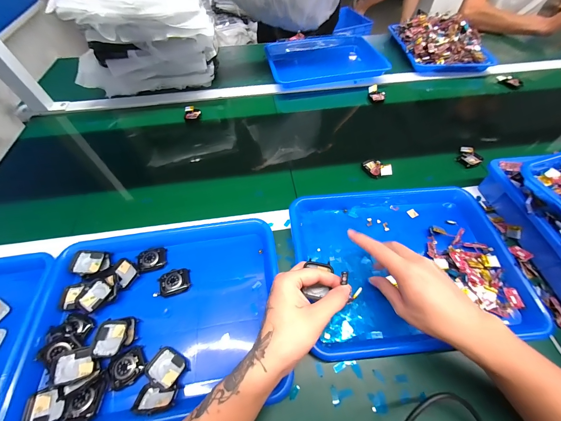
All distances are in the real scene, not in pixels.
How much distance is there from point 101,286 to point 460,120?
1.517 metres

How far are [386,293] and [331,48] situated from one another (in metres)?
0.761

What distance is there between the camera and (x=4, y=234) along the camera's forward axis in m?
0.484

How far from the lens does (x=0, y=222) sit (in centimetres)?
48.3

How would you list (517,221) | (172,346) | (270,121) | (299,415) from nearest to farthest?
(299,415), (172,346), (517,221), (270,121)

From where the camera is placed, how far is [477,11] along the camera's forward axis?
83.3 cm

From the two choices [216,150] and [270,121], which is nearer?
[216,150]

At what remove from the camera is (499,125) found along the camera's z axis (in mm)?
1077

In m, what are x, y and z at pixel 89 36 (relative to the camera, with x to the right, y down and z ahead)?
(-0.405, -0.369, 0.509)

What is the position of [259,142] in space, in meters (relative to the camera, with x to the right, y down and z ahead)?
(-0.087, -0.279, 0.980)

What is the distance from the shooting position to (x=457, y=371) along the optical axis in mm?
333

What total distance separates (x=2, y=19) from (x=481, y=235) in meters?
1.931

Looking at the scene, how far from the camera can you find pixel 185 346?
321mm

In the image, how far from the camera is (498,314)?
0.339 m

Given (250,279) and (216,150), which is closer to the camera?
(250,279)

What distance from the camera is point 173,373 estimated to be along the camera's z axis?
11.87 inches

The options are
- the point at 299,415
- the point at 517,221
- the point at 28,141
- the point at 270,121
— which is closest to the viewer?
the point at 299,415

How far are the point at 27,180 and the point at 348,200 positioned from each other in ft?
2.348

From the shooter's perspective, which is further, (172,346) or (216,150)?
(216,150)

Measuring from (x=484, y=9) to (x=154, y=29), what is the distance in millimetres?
1055

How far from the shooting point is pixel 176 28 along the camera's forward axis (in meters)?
0.525

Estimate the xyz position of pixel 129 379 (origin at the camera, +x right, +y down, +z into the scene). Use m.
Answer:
(-0.186, 0.209, 0.296)

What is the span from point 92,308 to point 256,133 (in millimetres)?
773
